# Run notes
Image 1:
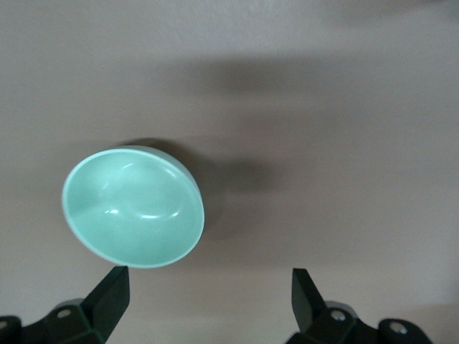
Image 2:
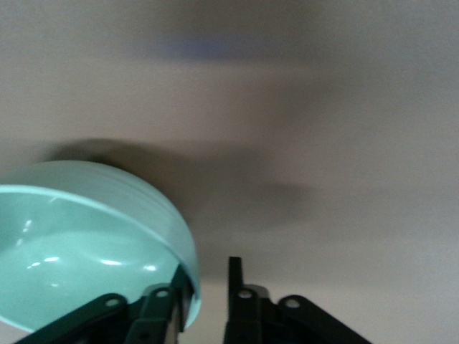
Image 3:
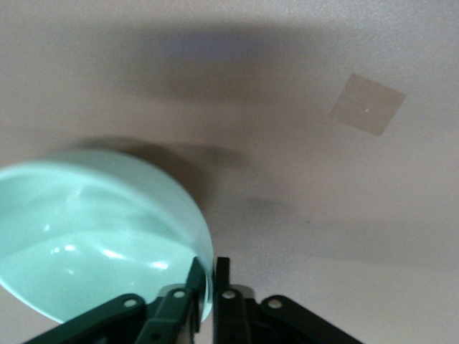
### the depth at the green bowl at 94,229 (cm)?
It's 19.1 cm away.

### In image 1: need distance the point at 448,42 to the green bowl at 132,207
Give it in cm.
Estimated: 35.0 cm.

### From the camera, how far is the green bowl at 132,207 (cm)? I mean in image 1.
About 32.0 cm.

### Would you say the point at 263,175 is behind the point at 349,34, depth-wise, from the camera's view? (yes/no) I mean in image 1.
Yes.

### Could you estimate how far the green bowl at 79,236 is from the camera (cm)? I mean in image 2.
Roughly 18.4 cm from the viewpoint.

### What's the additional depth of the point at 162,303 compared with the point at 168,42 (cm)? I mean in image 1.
Something like 15.4 cm.

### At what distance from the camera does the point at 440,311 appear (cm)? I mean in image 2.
About 23.8 cm.

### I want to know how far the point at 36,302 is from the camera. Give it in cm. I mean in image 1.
Roughly 40.7 cm.

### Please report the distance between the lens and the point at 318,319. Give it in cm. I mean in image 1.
I'd estimate 10.3 cm.

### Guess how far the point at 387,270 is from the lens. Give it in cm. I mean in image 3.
About 19.1 cm.

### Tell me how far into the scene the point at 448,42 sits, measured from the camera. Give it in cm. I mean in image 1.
Maybe 24.0 cm.

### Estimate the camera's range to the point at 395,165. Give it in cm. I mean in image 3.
The point at 395,165 sits about 15.3 cm away.

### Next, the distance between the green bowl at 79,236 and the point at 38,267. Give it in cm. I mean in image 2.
It comes to 3.0 cm.

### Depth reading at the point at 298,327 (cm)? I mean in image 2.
Depth: 10.2 cm.

